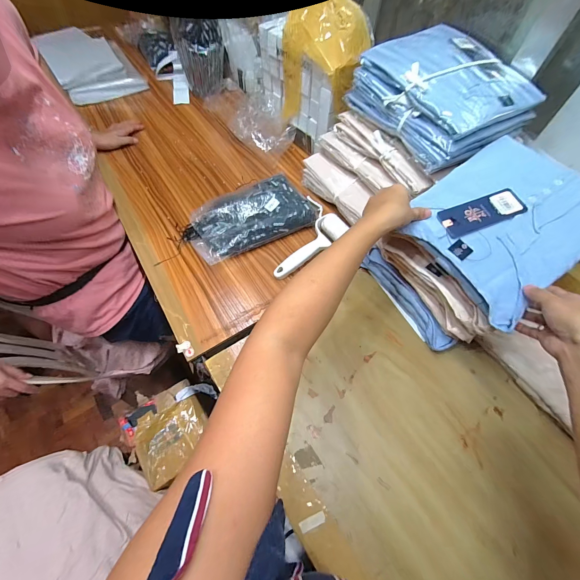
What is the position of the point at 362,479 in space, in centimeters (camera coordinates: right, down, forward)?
(10.2, 26.5, 38.7)

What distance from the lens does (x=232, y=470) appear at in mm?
167

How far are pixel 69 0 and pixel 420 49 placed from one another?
1.425 metres

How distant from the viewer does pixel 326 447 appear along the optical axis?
40.2 cm

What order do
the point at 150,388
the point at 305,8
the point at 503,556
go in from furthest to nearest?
the point at 150,388, the point at 305,8, the point at 503,556

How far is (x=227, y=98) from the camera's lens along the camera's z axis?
0.897m

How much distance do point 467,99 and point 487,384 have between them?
0.462 m

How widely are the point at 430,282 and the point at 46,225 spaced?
0.652m

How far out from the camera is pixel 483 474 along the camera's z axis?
394 millimetres

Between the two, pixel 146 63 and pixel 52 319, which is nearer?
pixel 52 319

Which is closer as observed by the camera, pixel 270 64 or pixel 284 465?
pixel 284 465

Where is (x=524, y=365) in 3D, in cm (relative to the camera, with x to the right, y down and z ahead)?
(38.1, 12.2, 44.7)

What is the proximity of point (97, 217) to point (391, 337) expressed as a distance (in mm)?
608

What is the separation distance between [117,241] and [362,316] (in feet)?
1.800

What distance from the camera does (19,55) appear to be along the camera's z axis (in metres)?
0.429

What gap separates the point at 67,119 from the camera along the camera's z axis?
0.503 m

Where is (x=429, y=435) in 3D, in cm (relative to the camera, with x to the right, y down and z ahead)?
(21.2, 22.2, 42.0)

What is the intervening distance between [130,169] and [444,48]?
0.740 meters

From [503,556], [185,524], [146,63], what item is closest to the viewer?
[185,524]

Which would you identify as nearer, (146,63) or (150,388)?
(146,63)

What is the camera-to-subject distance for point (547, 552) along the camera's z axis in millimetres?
348

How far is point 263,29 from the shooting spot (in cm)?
65.6

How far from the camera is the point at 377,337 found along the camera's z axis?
494 millimetres
